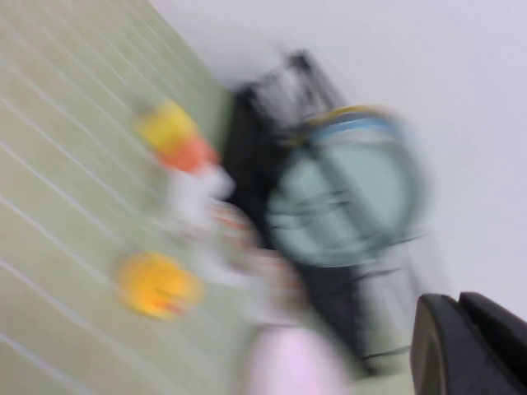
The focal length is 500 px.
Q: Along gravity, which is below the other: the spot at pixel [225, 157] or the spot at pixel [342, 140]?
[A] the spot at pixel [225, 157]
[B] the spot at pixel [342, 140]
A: A
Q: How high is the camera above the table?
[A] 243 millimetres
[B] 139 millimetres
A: A
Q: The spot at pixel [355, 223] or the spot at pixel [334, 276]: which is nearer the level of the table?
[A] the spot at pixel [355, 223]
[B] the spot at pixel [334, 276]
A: B
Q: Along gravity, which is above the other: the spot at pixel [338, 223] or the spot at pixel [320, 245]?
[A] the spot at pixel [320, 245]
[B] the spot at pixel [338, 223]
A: B
